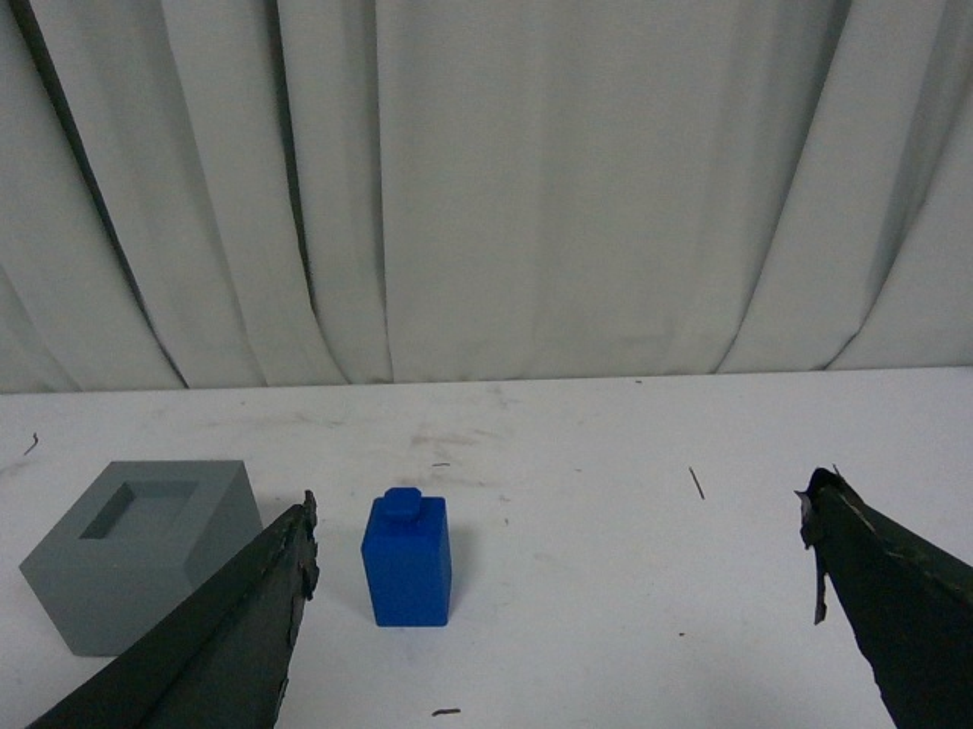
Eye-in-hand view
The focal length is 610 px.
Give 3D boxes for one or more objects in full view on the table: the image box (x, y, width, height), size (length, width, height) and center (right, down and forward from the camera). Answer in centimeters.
- blue carton: [362, 488, 90, 139], [4.9, 3.4, 8.9], [-4.6, 12.1, 36.5] cm

